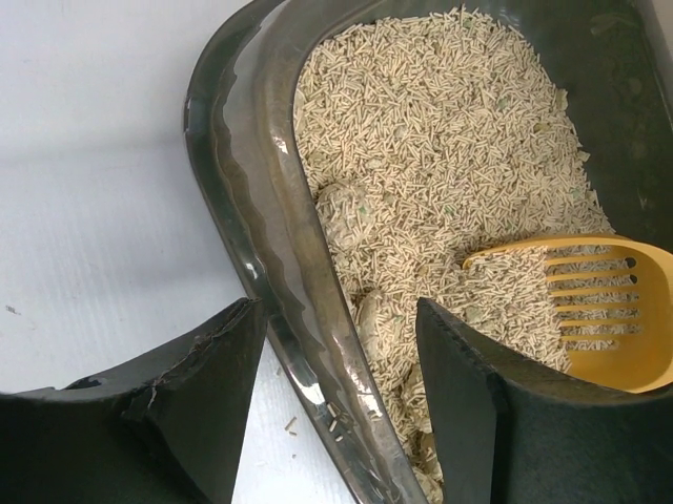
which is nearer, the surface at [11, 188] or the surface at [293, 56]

surface at [293, 56]

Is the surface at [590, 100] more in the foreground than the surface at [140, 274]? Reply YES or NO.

NO

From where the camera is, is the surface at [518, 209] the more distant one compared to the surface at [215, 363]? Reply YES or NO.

YES

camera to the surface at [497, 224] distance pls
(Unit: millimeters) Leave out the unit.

261

